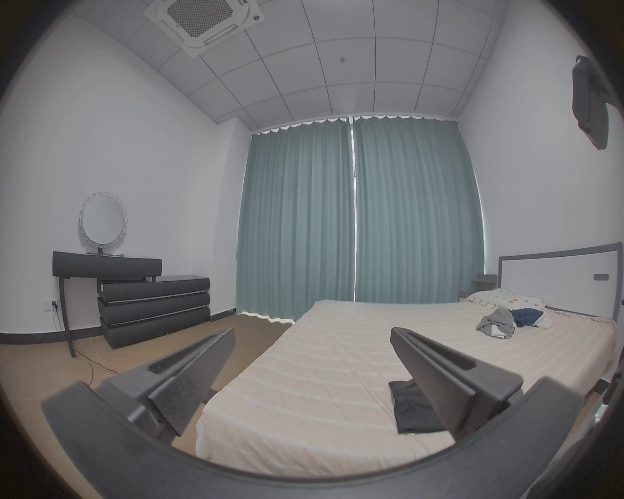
Camera distance of pixel (387,150), in meters? -> 1.93
Which object, pixel (394,206) or pixel (289,118), has more distance to the camera? -> pixel (289,118)
What is the true 3D distance from pixel (289,118) to pixel (391,201), in meters? -> 1.95
Could you work out the distance between pixel (394,206) and pixel (278,107), in meters? -> 2.10
What's the depth to pixel (391,201), in meters? -> 1.87
